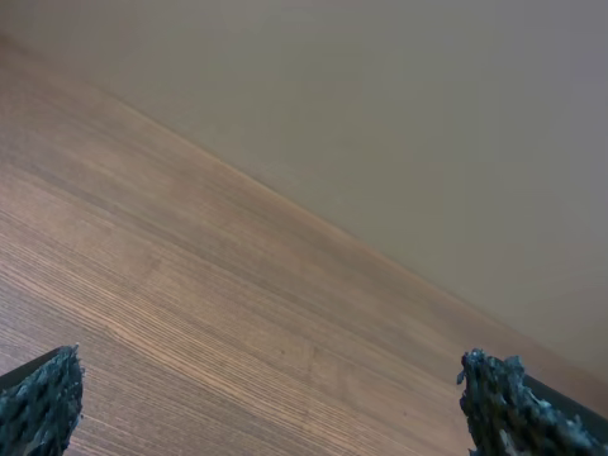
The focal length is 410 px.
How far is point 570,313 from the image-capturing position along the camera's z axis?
2.252ft

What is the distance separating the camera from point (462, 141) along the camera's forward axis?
584 millimetres

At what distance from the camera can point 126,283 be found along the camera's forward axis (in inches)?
12.63

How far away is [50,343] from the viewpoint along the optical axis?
0.25 m

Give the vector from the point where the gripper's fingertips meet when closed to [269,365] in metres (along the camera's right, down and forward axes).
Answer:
(-0.023, 0.079, 0.243)

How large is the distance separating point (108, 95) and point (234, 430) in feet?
1.64

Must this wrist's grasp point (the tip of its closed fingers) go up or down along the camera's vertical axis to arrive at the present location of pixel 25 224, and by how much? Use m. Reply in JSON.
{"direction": "up", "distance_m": 0.037}

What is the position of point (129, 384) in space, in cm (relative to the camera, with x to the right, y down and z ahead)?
(-11.2, 10.0, 25.6)

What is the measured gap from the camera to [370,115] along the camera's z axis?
22.72 inches

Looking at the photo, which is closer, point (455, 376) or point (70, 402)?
point (70, 402)

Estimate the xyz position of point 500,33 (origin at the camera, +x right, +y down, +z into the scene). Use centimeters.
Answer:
(24.8, -24.5, 52.8)

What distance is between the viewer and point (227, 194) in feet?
1.75

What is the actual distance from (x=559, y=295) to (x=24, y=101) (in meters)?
0.80

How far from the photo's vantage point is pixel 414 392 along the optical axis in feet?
1.37

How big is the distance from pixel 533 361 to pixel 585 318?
0.423ft

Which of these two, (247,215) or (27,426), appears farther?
(247,215)

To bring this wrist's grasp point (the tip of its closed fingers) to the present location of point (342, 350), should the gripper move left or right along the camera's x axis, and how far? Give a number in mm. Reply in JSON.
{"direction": "right", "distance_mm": 44}

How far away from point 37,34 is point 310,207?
18.20 inches

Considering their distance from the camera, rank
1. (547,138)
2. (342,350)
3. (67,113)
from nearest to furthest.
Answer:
(342,350)
(67,113)
(547,138)

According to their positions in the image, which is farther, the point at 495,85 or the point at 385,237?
the point at 385,237

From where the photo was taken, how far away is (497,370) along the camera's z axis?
9.0cm

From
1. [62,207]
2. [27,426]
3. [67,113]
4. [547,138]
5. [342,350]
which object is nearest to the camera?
[27,426]

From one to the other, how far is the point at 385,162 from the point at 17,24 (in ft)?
1.83

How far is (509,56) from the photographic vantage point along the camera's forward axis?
0.54m

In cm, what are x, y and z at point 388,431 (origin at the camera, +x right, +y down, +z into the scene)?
(7.2, 17.4, 35.3)

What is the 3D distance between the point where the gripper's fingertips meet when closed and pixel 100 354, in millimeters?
215
